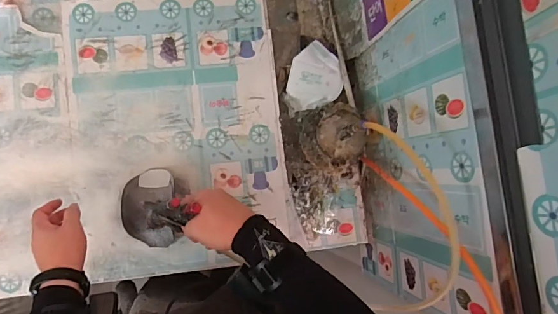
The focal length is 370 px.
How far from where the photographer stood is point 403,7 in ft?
1.892

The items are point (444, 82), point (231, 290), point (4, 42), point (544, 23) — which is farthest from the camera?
point (4, 42)

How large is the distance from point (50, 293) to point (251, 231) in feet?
0.858

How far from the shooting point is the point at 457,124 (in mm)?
494

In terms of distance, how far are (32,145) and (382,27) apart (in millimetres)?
656

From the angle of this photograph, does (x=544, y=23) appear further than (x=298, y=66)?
No

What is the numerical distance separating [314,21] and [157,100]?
0.357 metres

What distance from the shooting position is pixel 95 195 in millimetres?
659

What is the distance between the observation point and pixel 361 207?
0.753 metres

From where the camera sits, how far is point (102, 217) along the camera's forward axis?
0.654 metres

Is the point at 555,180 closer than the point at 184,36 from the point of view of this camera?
Yes

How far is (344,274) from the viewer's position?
871 mm

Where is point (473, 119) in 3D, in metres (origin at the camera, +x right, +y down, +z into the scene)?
(0.230, -0.045, 0.469)

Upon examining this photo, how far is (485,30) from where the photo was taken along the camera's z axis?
43.9cm

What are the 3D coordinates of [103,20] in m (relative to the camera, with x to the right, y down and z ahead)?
(-0.339, -0.262, 0.694)

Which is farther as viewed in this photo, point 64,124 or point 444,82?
point 64,124

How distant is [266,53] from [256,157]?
0.209 m

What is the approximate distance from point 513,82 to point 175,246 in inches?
22.13

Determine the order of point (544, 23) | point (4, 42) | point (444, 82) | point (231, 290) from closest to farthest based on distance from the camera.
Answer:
point (544, 23), point (444, 82), point (231, 290), point (4, 42)

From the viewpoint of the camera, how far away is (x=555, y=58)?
36.5 centimetres

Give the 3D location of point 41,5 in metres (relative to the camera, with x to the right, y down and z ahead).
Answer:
(-0.453, -0.288, 0.679)

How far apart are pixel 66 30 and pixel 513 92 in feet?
2.361

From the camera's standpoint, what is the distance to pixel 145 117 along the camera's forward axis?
69.2 centimetres
